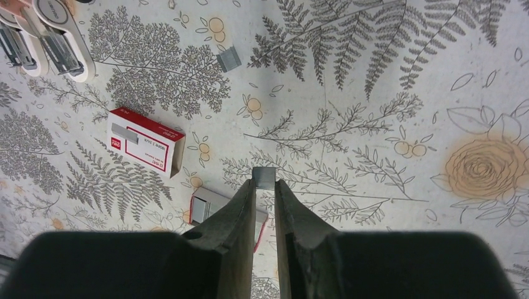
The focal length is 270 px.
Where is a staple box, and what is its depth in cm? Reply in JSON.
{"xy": [148, 142], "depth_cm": 22.4}
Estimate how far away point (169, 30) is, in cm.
19.7
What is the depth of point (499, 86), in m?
0.15
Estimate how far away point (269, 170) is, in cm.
15.0
